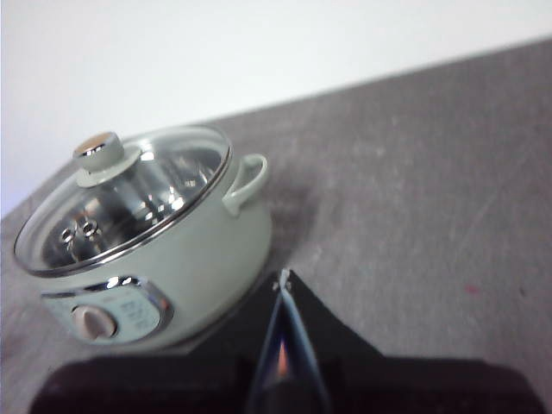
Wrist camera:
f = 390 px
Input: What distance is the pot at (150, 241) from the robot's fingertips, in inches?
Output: 8.4 inches.
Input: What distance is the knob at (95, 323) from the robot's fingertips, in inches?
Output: 10.4 inches.
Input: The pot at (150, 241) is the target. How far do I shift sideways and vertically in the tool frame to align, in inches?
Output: 4.2 inches to the left, 2.8 inches down.
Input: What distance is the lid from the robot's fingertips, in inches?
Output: 11.7 inches.
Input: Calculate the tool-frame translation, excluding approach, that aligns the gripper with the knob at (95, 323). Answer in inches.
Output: 6.2 inches to the left, 5.6 inches down.
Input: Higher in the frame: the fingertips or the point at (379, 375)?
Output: The fingertips.
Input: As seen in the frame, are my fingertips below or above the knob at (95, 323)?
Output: Above.
